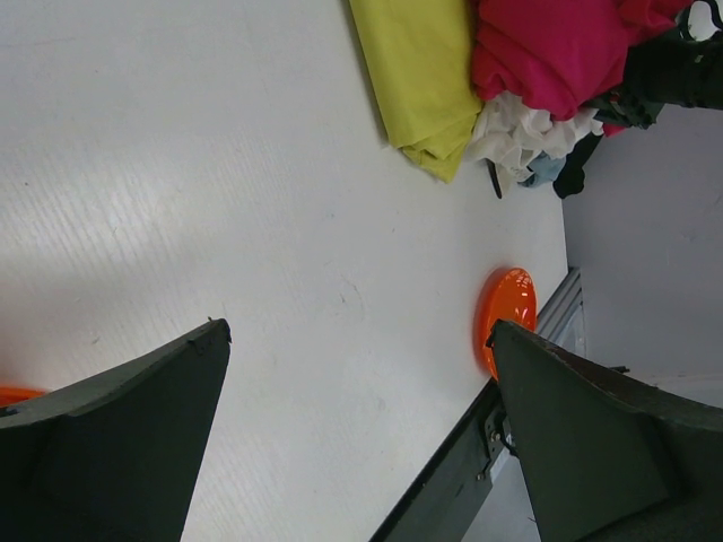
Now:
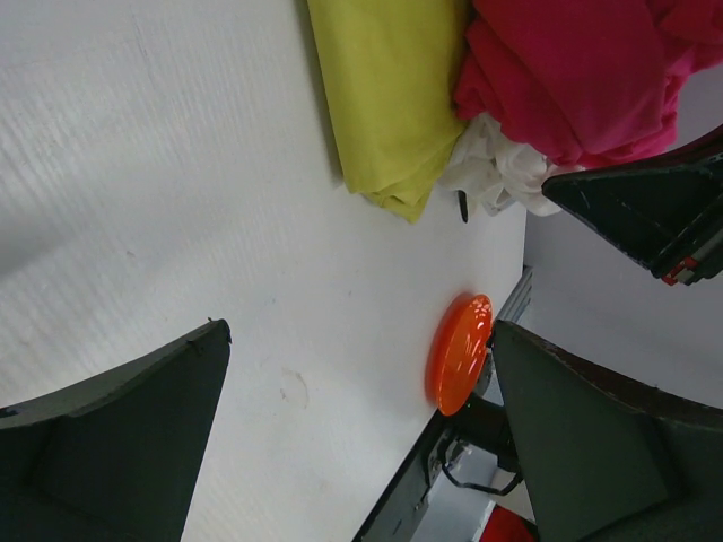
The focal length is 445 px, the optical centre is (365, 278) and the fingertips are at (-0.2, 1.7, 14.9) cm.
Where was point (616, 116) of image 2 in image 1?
[598, 70]
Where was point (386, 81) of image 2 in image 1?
[412, 63]
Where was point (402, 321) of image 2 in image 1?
[444, 273]
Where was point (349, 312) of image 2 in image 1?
[395, 247]
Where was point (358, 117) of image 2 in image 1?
[393, 87]
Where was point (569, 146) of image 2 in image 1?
[569, 102]
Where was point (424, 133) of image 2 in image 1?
[446, 105]
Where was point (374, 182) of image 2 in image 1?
[409, 137]
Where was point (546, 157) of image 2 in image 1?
[552, 118]
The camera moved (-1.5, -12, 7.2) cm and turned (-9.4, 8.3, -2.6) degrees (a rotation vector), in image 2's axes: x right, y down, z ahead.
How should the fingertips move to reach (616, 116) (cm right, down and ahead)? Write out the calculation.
Match in image 1: (598, 70)
Lens distortion: small
Corrected for the turn = (598, 70) rotated by (9.4, -8.3, 2.6) degrees = (549, 1)
Disparity in y = 1 - 116 = -115 px
Pixels from centre = 1 - 278 = -277 px
Depth = (focal length * move down - pixels from centre * move ahead) / disparity = (445 * (-12) - (-277) * 7.2) / (-115) = (-5340 - (-1994.4)) / (-115) = -3345.6 / (-115) = 29.1 cm
Right of the camera ~ 16.7 cm
Down from the camera ~ -10.7 cm
From the fingertips = (right, down, depth) - fingertips = (16.7, -10.7, 29.1) - (-0.2, 1.7, 14.9) = (16.9, -12.4, 14.2) cm
Would closing now pinch that exact spot? no
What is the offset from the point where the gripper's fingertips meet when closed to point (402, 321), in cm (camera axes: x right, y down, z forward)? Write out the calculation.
Match in image 1: (444, 273)
Lens distortion: small
Corrected for the turn = (444, 273) rotated by (9.4, -8.3, 2.6) degrees = (381, 202)
Disparity in y = 202 - 321 = -119 px
Pixels from centre = 202 - 278 = -76 px
Depth = (focal length * move down - pixels from centre * move ahead) / disparity = (445 * (-12) - (-76) * 7.2) / (-119) = (-5340 - (-547.2)) / (-119) = -4792.8 / (-119) = 40.3 cm
Right of the camera = (x - centre x) * depth / focal length = (402 - 365) * 40.3 / 445 = 3.4 cm
Down from the camera = (y - centre y) * depth / focal length = (321 - 278) * 40.3 / 445 = 3.9 cm
From the fingertips = (right, down, depth) - fingertips = (3.4, 3.9, 40.3) - (-0.2, 1.7, 14.9) = (3.6, 2.2, 25.4) cm
Would closing now pinch that exact spot? no
